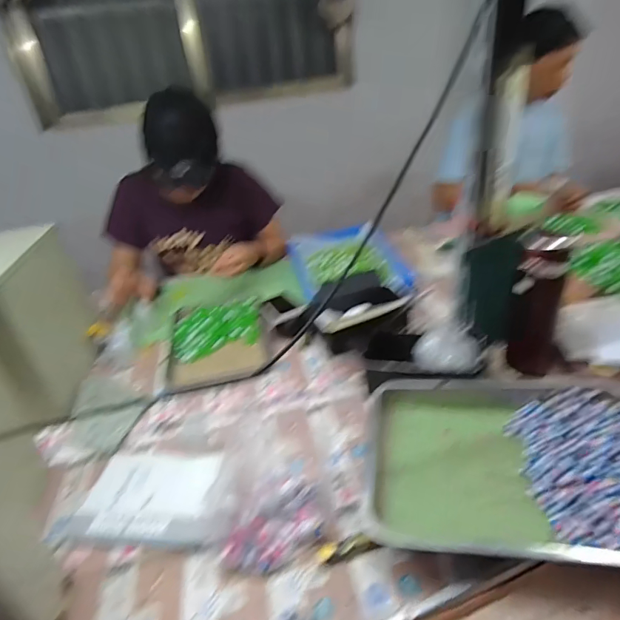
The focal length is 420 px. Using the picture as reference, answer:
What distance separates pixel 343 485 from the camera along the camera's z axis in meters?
0.570

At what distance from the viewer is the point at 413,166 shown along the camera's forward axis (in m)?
1.904

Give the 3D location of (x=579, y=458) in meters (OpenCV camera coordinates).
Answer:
(0.326, 0.179, 0.511)

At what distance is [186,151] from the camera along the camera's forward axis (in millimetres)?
940

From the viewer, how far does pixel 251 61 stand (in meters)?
1.975

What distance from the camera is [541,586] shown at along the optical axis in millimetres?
432

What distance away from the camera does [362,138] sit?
2.078 metres

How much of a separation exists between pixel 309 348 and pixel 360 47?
1654mm

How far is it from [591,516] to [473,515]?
120 mm

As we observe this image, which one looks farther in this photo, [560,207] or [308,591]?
[560,207]

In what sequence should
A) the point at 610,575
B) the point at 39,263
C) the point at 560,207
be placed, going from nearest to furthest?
1. the point at 610,575
2. the point at 39,263
3. the point at 560,207

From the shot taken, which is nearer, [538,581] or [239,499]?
[538,581]

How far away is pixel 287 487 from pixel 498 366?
15.67 inches

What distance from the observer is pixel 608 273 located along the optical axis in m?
0.873

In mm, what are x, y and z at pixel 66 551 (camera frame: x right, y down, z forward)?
(-308, 305, 535)

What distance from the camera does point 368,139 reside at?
6.809 feet

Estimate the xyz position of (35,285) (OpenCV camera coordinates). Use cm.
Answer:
(-46.6, -4.2, 71.6)

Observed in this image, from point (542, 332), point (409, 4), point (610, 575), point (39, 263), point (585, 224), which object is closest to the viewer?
point (610, 575)

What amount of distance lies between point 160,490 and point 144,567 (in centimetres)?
9.9

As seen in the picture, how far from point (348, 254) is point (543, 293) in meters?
0.590

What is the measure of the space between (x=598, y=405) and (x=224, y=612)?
1.729 feet

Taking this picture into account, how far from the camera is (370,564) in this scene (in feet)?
1.569

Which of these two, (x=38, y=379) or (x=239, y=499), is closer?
(x=239, y=499)
